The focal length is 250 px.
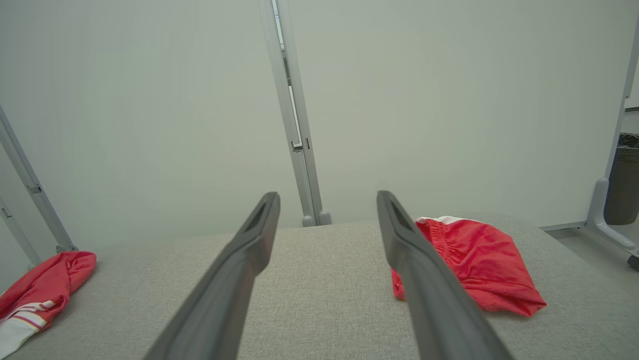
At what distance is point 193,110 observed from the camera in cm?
72.0

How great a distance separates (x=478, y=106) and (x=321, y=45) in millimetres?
463

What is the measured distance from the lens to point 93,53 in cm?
67.7

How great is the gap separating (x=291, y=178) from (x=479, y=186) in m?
0.58

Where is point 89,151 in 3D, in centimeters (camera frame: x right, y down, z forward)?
(-75.2, -8.9, 77.5)

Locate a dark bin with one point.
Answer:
(626,180)

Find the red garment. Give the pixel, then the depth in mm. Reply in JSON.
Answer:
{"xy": [475, 260], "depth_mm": 287}

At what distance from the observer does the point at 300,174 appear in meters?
0.77

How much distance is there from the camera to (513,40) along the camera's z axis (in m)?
0.62

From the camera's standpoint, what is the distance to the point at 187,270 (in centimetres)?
41.8

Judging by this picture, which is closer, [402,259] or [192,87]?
[402,259]

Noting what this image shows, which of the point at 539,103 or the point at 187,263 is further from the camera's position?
the point at 539,103

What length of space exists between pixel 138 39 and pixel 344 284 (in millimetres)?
823

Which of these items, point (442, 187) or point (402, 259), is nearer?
point (402, 259)

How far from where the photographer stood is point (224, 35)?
0.65 metres

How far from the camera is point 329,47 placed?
2.153ft

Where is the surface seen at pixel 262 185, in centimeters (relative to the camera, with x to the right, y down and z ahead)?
(-18.3, 2.1, 78.6)

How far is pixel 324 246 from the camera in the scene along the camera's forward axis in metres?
0.43

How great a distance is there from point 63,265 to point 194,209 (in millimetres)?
399
